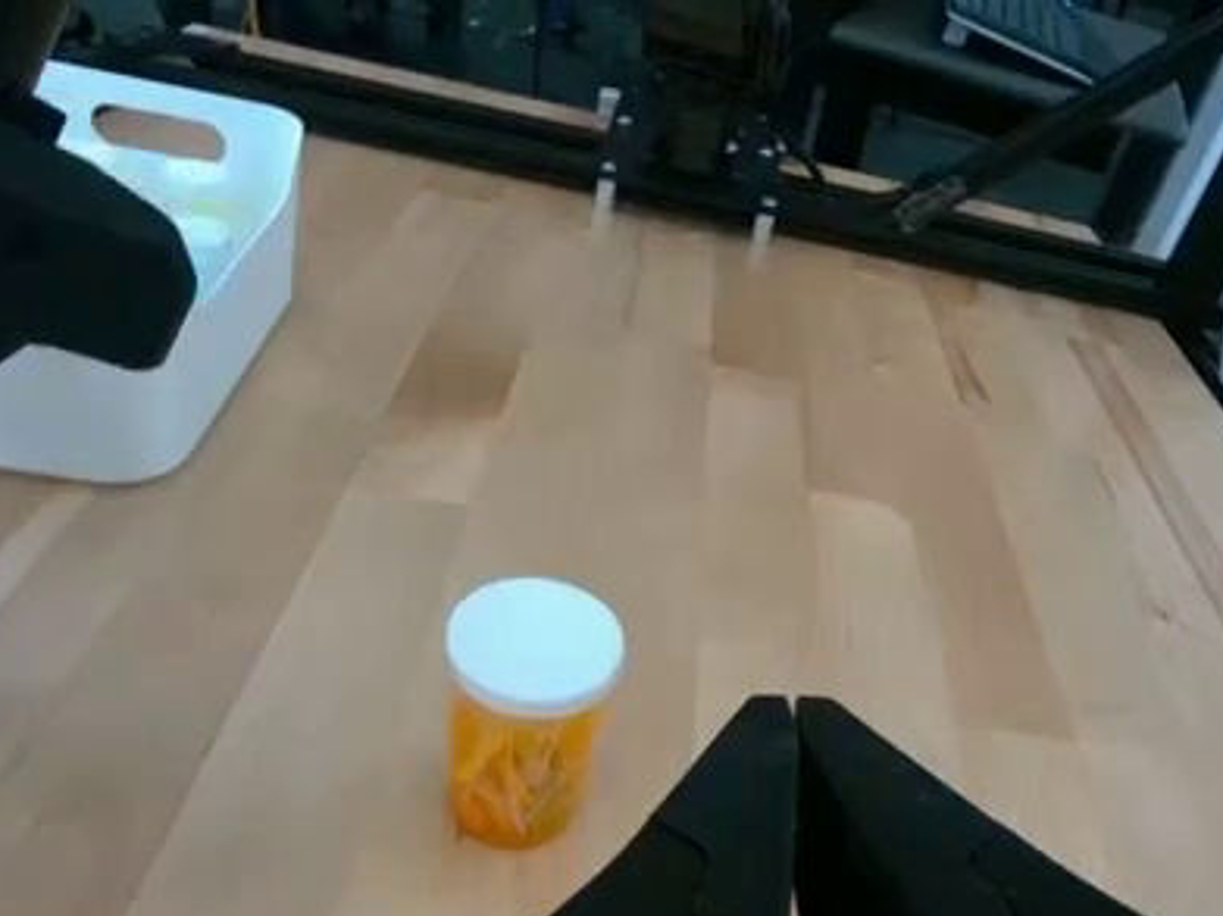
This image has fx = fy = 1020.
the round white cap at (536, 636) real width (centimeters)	4.4
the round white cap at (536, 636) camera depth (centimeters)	25.9
